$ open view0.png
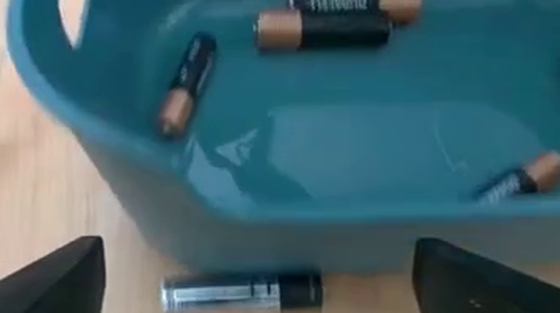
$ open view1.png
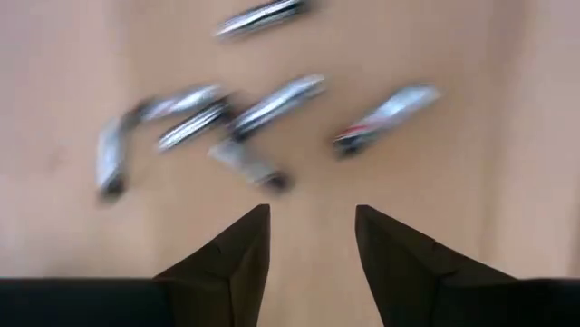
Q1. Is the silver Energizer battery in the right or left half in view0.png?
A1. left

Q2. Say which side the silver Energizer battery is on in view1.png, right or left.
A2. right

